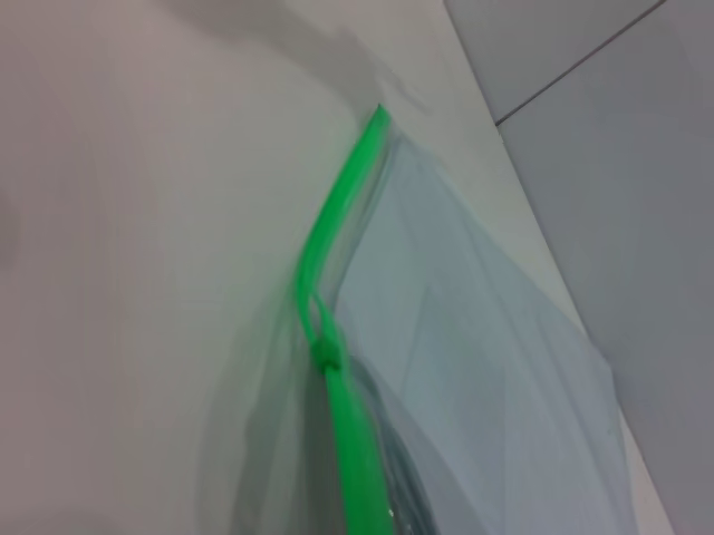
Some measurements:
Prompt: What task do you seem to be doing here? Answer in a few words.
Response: Handling a zip bag

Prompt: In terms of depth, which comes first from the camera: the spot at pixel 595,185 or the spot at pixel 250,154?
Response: The spot at pixel 250,154, I think.

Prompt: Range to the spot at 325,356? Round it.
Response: 23 centimetres, roughly.

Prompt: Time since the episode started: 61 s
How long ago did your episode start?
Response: It started 61 seconds ago.

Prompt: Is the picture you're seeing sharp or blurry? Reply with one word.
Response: Blurry

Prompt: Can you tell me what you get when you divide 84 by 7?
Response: 84 divided by 7 is 12.

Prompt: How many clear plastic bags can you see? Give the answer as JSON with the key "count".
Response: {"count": 1}

